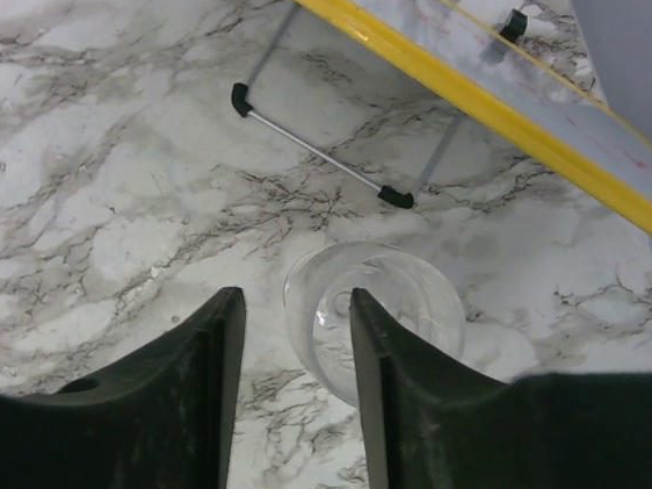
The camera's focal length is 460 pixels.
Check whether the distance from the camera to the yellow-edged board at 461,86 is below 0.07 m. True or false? False
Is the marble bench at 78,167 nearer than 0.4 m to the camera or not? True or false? True
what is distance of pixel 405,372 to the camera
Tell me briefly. In camera coordinates, pixel 405,372 has a depth of 0.079 m.
